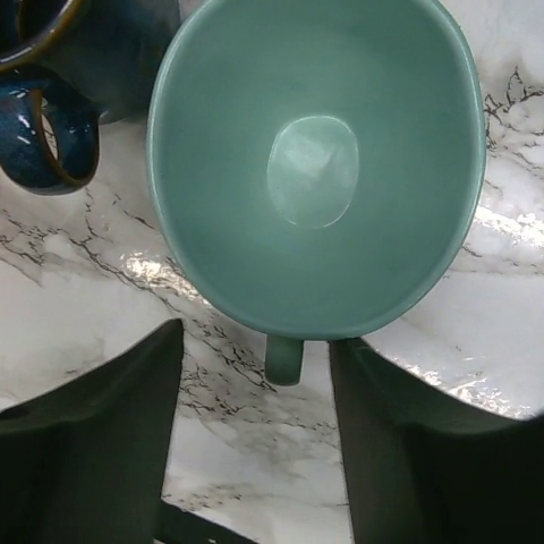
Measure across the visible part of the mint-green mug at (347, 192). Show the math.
Physical span ≈ 8.2 cm
Opposite edges: (153, 192), (478, 192)
Apparent span = 478 − 153 = 325 px
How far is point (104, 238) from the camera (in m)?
0.18
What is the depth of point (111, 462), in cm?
8.8
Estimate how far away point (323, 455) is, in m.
0.19
